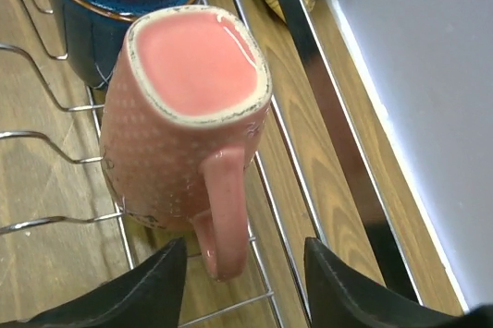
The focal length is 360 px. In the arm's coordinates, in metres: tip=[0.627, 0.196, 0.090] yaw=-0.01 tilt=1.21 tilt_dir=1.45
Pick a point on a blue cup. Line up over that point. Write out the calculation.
Blue cup: at (95, 7)
Spot straight below the gripper: (215, 268)
Offset right in the image ~ -0.066 m
Offset up in the image ~ 0.086 m
Image right, in the arm's axes = (cos(yaw), sin(yaw)) = (cos(-0.01), sin(-0.01)) = (1.000, -0.010)
Image up, in the arm's axes = (-sin(yaw), cos(yaw)) = (0.010, 1.000)
Move = offset right * image right + offset up * image up = -0.066 * (1.000, -0.010) + 0.086 * (0.010, 1.000) = (-0.065, 0.087) m
Goal = tip + move = (0.627, 0.196) + (-0.065, 0.087) = (0.562, 0.283) m
Distance to move = sqrt((-0.065)**2 + 0.087**2) = 0.109 m
Lined up to begin with (within 0.02 m)? 0.109 >= 0.02, so no
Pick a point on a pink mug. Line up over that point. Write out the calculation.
Pink mug: at (188, 99)
Spot straight below the gripper: (215, 268)
Offset right in the image ~ -0.030 m
Offset up in the image ~ 0.034 m
Image right, in the arm's axes = (cos(yaw), sin(yaw)) = (cos(-0.01), sin(-0.01)) = (1.000, -0.010)
Image up, in the arm's axes = (-sin(yaw), cos(yaw)) = (0.010, 1.000)
Move = offset right * image right + offset up * image up = -0.030 * (1.000, -0.010) + 0.034 * (0.010, 1.000) = (-0.030, 0.034) m
Goal = tip + move = (0.627, 0.196) + (-0.030, 0.034) = (0.597, 0.230) m
Distance to move = sqrt((-0.030)**2 + 0.034**2) = 0.045 m
Lined up to begin with (within 0.02 m)? 0.045 >= 0.02, so no
